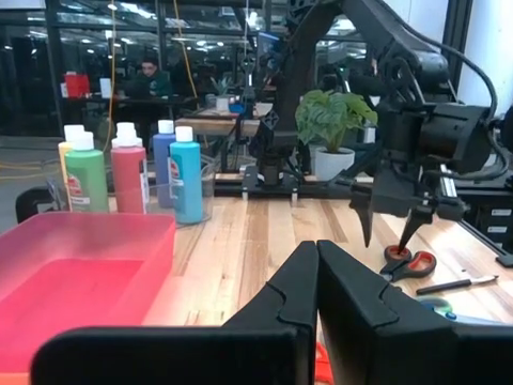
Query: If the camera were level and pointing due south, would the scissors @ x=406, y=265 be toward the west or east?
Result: west
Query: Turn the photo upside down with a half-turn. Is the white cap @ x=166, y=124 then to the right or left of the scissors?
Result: right
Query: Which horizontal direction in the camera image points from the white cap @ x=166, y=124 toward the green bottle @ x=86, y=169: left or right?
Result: left
